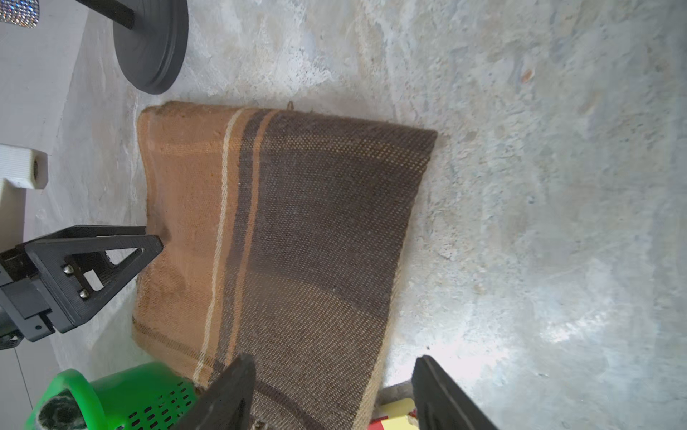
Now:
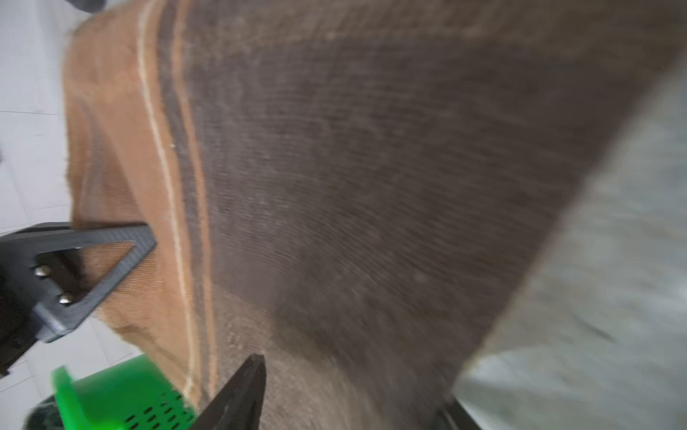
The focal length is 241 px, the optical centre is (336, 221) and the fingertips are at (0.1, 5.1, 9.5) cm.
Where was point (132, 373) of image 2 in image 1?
[133, 378]
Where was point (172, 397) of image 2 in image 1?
[169, 399]
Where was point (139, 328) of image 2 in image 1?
[150, 329]
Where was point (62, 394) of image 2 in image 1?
[78, 388]
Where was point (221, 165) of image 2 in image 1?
[273, 194]
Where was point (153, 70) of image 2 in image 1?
[237, 146]
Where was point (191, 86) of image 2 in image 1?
[265, 157]
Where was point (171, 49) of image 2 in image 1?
[254, 139]
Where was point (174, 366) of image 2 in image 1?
[184, 356]
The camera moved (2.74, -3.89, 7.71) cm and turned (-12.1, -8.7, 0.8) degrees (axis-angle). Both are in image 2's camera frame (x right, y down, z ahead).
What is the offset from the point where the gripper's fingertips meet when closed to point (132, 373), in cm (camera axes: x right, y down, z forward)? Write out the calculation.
In image 1: (133, 378)
Lens distortion: small
With the camera's turn undone = (133, 378) rotated by (12.1, 8.7, -0.8) degrees = (206, 304)
Shift in x = 206 - 132 = 74 px
Pixels from centre = 206 - 336 = -130 px
Depth = (focal length * move right - pixels from centre * move ahead) / shift = (241 * 2.74 - (-130) * 7.71) / 74 = (660.34 - (-1002.3)) / 74 = 1662.64 / 74 = 22.5 cm
Right of the camera: about -19.2 cm
Down from the camera: about 13.3 cm
From the fingertips = (right, down, depth) - fingertips = (-19.2, 13.3, 22.5) - (0.1, 5.1, 9.5) = (-19.3, 8.2, 13.0) cm
Between the fingers? no
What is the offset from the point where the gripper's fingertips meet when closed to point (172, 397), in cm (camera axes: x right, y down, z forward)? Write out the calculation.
In image 1: (169, 399)
Lens distortion: small
With the camera's turn undone = (169, 399) rotated by (12.1, 8.7, -0.8) degrees = (235, 322)
Shift in y = 322 - 397 = -75 px
Pixels from centre = 322 - 221 = 101 px
Depth = (focal length * move down - pixels from centre * move ahead) / shift = (241 * (-3.89) - 101 * 7.71) / (-75) = (-937.49 - 778.71) / (-75) = -1716.2 / (-75) = 22.9 cm
Right of the camera: about -15.7 cm
Down from the camera: about 15.6 cm
From the fingertips = (right, down, depth) - fingertips = (-15.7, 15.6, 22.9) - (0.1, 5.1, 9.5) = (-15.8, 10.5, 13.4) cm
Between the fingers? no
